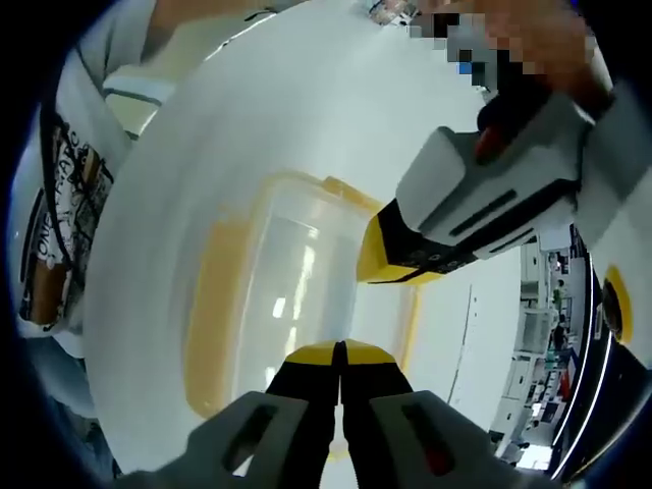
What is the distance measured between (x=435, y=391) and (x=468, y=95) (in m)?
1.191

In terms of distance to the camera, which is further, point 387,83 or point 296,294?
point 387,83

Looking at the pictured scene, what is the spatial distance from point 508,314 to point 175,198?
90.4 centimetres

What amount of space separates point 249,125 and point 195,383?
0.255 metres

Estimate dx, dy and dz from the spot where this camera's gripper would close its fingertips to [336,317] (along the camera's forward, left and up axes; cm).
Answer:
(8.5, 1.2, -1.6)

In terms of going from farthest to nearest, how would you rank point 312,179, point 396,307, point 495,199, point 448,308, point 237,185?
point 448,308 → point 396,307 → point 312,179 → point 237,185 → point 495,199

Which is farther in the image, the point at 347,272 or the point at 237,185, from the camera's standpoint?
the point at 347,272

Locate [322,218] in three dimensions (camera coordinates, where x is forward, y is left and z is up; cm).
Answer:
(21.8, 1.5, 3.0)

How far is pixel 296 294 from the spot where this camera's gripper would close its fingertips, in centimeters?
8.3

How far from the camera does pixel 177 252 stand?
0.143 m

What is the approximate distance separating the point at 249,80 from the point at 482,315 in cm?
62.3

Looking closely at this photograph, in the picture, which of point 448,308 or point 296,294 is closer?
point 296,294

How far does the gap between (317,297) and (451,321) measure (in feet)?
0.881

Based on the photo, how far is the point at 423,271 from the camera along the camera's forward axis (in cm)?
11.4

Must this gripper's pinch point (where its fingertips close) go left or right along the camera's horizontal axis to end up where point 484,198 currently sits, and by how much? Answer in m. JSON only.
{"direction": "right", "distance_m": 0.036}

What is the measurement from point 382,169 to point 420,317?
0.215 metres

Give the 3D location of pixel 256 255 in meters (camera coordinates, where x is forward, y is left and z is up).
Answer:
(0.179, 0.071, -0.007)

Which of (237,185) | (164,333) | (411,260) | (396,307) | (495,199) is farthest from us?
(396,307)

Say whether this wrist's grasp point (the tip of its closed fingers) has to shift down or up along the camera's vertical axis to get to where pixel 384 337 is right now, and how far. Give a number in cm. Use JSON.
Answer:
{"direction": "down", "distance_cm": 5.5}

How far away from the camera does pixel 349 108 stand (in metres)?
0.262

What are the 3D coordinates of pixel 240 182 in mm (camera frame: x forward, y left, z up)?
(178, 88, 60)

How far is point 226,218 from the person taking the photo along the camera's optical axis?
16.9cm

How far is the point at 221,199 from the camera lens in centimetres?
16.7

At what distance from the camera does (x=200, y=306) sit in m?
0.147

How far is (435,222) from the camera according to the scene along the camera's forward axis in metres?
0.071

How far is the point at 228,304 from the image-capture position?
0.161 m

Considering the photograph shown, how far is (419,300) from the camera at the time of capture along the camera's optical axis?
285mm
